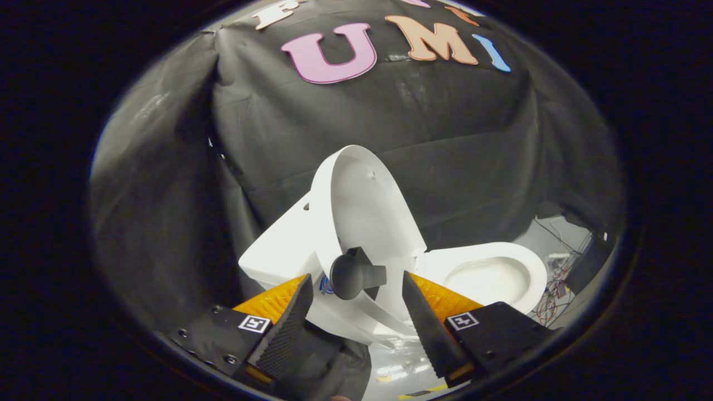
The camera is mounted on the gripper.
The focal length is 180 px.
how far the surface at <472, 152> from the bowl seen at <491, 275>
[1] 546 mm [2] 1980 mm [3] 1039 mm
[1]
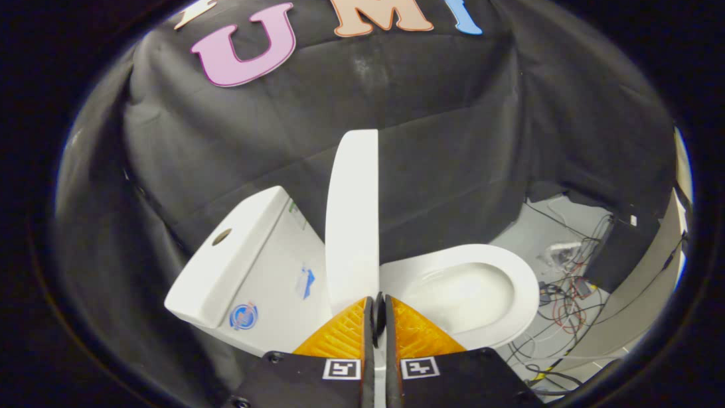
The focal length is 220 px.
how far the surface at <259, 332> from the tank seen at <241, 261>
[1] 54 mm [2] 81 mm [3] 120 mm [4] 177 mm
[3]
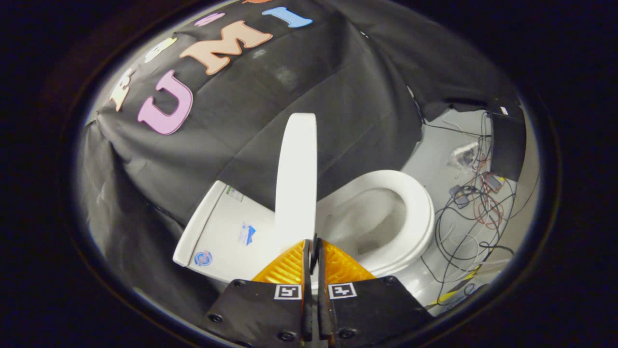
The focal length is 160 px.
how far the black cloth wall seen at <338, 97> from the toilet seat seen at <419, 213>
[1] 1002 mm [2] 678 mm [3] 1483 mm [4] 458 mm
[2]
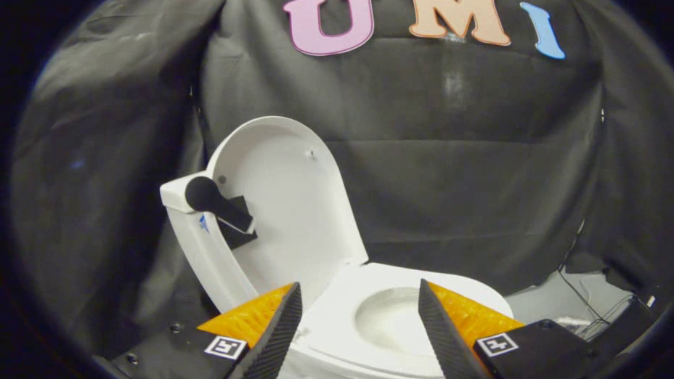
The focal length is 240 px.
how far the bowl seen at <392, 321> from the seat seen at <359, 343>
[1] 110 mm [2] 164 mm
[2]
